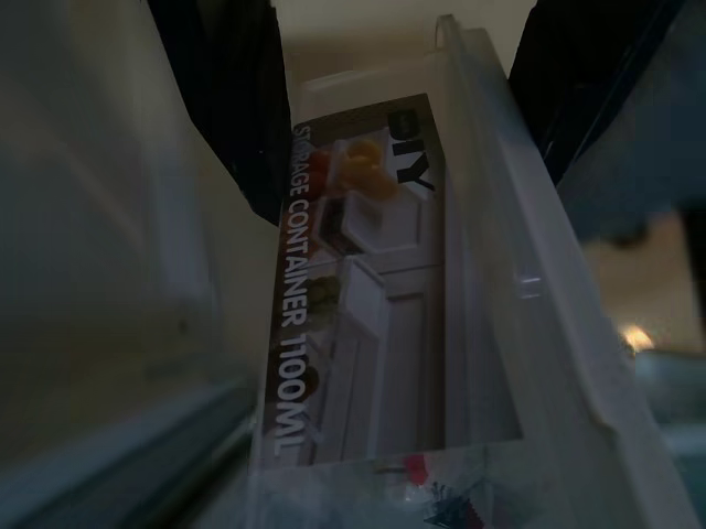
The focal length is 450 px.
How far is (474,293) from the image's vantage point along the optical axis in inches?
3.18

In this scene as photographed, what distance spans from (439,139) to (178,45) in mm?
56

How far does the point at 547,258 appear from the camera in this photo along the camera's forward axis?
68 millimetres

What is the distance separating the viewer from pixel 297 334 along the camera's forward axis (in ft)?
0.247

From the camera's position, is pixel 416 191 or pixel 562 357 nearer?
pixel 562 357

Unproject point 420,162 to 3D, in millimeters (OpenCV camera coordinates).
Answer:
(14, -20, 93)

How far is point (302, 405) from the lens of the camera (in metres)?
0.071

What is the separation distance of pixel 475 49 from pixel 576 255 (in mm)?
54

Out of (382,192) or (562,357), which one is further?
(382,192)

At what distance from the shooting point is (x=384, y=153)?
0.313ft

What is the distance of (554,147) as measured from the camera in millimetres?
80

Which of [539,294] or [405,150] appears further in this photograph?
[405,150]

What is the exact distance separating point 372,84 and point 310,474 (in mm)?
89

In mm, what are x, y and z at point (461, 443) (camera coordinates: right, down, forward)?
(17, 29, 70)

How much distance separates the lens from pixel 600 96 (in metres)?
0.070

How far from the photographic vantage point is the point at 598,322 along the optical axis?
6.4 centimetres

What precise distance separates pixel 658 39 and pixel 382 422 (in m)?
0.068

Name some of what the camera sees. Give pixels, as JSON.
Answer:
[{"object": "printed label", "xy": [375, 321]}]
